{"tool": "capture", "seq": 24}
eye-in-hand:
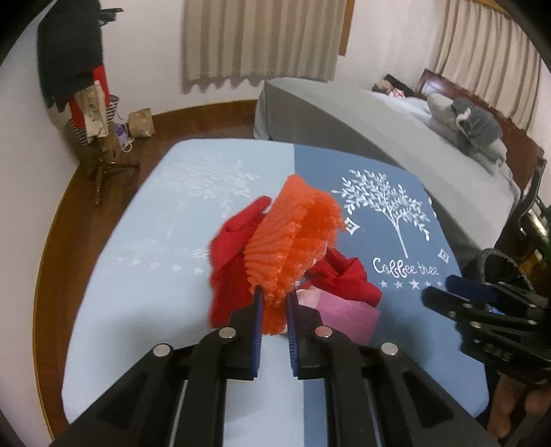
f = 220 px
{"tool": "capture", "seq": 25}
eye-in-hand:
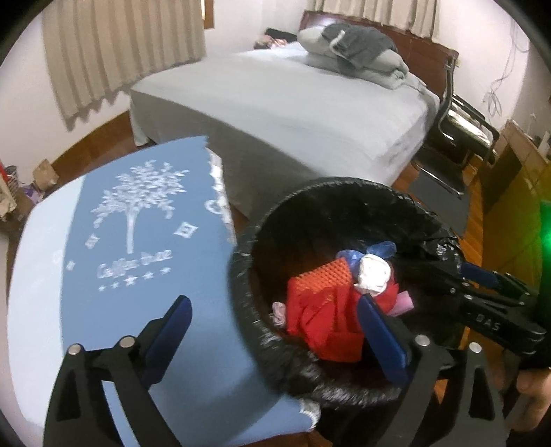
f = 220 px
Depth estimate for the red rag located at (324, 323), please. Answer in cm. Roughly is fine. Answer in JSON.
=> {"estimate_cm": 29}
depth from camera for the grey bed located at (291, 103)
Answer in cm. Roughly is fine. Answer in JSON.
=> {"estimate_cm": 68}
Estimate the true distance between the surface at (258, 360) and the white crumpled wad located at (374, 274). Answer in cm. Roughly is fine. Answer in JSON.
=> {"estimate_cm": 22}
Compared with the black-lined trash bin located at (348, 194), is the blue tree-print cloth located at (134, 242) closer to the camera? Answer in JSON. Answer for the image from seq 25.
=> {"estimate": true}
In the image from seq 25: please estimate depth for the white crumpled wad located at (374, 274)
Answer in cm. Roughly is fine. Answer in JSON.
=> {"estimate_cm": 31}
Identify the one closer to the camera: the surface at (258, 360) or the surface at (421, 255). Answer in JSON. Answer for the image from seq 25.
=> {"estimate": "surface at (258, 360)"}
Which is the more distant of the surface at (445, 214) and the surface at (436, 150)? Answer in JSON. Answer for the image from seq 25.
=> {"estimate": "surface at (436, 150)"}
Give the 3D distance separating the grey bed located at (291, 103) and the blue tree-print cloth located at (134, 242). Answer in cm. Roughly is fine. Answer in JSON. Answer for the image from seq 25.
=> {"estimate_cm": 67}
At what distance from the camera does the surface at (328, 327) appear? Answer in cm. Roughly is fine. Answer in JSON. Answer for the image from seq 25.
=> {"estimate_cm": 29}
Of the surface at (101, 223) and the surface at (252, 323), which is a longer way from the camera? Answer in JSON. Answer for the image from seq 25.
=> {"estimate": "surface at (101, 223)"}
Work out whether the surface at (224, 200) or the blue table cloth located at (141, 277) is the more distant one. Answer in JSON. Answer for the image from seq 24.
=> {"estimate": "surface at (224, 200)"}
